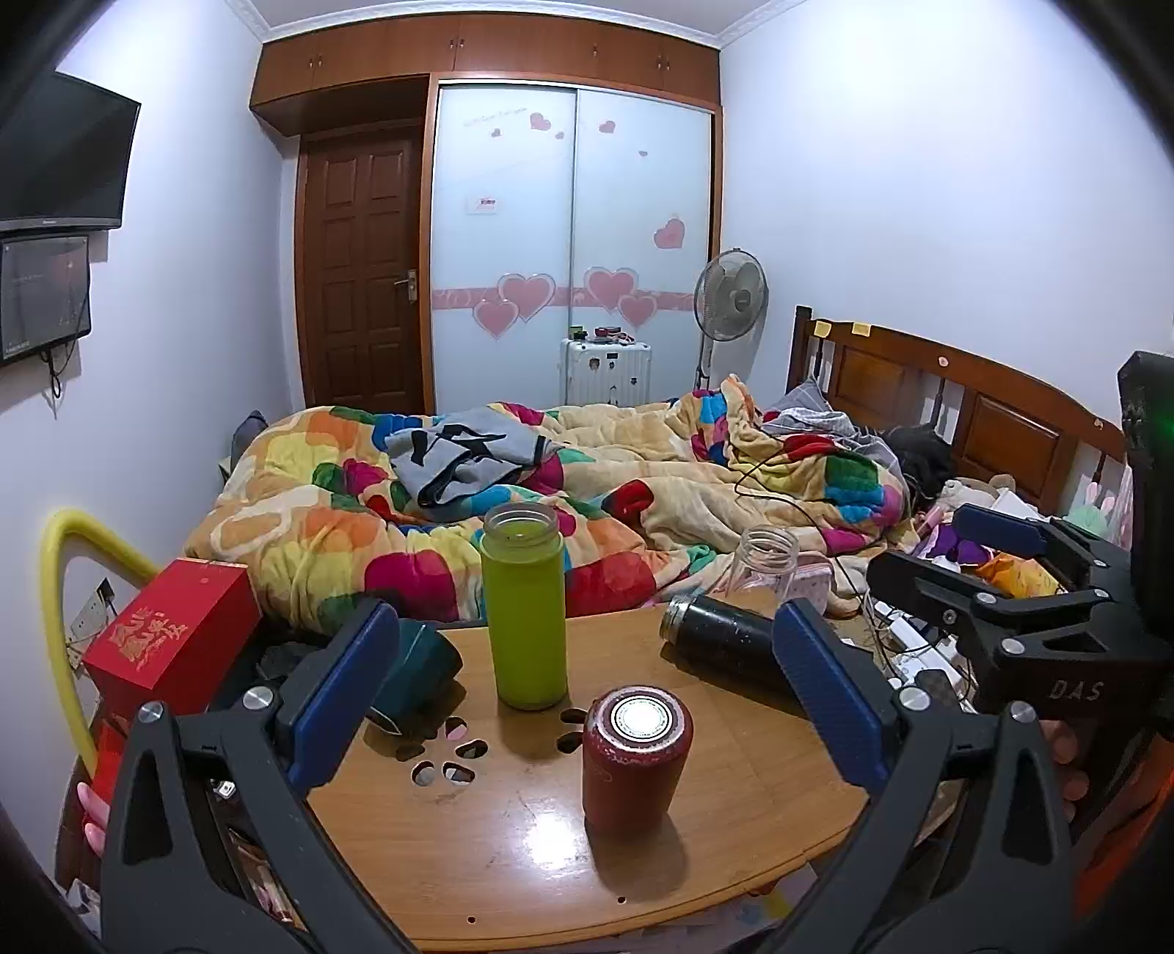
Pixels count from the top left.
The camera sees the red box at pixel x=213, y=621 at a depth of 39.9 cm.
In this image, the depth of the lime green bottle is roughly 30.0 cm.
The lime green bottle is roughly 5.9 cm across.
